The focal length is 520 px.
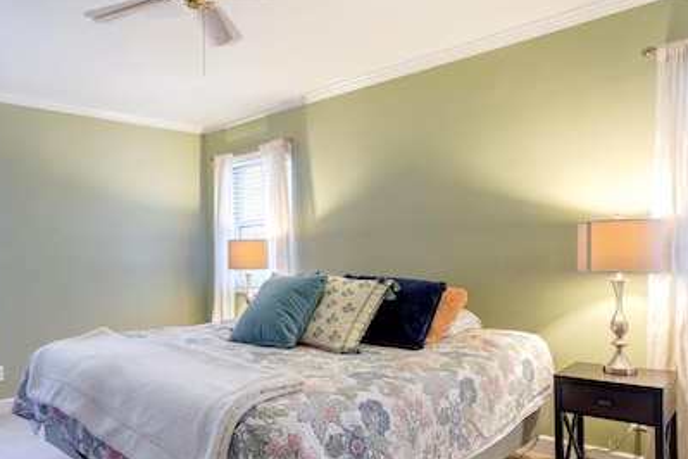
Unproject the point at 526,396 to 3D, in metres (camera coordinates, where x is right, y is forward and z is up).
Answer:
(0.92, 2.70, -0.85)

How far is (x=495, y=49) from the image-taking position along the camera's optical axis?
135 inches

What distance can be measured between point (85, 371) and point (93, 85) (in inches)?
100

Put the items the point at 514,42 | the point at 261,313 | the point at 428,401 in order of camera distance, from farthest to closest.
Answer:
1. the point at 514,42
2. the point at 261,313
3. the point at 428,401

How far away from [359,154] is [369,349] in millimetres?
1816

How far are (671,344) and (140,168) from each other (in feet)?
13.9

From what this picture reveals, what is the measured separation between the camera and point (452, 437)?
210 cm

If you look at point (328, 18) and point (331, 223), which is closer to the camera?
point (328, 18)

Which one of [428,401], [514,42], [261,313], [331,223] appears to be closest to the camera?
[428,401]

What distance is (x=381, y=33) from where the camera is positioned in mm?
3267

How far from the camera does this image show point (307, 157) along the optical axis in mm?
4420

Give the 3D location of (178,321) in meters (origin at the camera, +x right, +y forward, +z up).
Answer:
(-1.66, 5.01, -0.93)

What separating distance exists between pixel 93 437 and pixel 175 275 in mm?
3017

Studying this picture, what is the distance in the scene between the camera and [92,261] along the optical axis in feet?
14.4

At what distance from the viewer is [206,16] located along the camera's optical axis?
240 centimetres

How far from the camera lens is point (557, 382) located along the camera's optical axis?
261 centimetres

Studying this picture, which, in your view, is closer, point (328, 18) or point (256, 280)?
point (328, 18)

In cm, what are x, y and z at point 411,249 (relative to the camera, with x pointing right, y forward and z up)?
(46, 374, -15)

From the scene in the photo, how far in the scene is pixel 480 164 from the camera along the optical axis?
347cm

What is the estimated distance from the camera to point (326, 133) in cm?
431

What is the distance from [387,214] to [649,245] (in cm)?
176

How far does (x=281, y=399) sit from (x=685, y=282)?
2.06m
